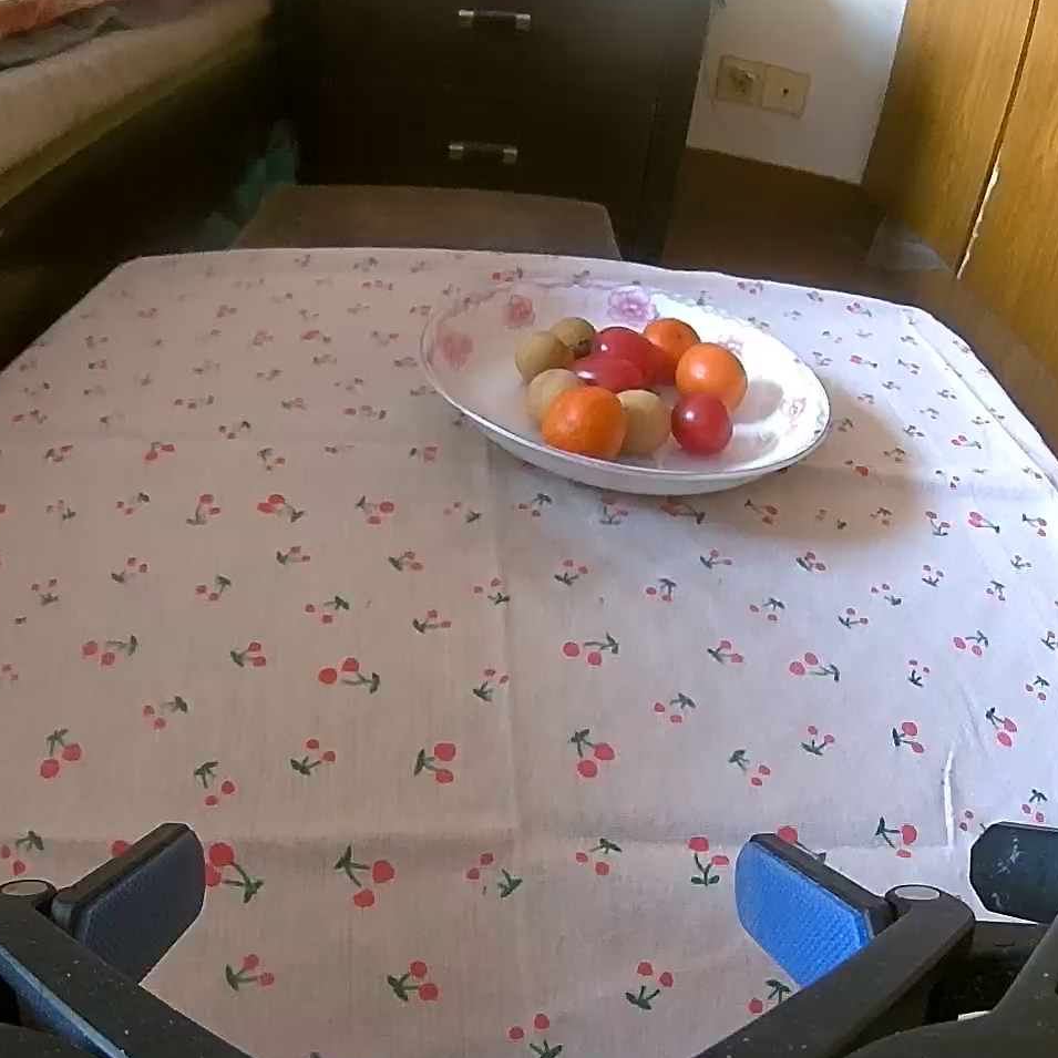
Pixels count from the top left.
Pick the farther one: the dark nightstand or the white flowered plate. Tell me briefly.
It's the dark nightstand.

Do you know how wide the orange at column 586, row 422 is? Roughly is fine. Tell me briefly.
Looks like 3 cm.

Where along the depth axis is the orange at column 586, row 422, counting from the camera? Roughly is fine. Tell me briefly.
Approximately 30 cm.

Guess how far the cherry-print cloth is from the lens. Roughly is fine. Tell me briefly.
25 cm or so.

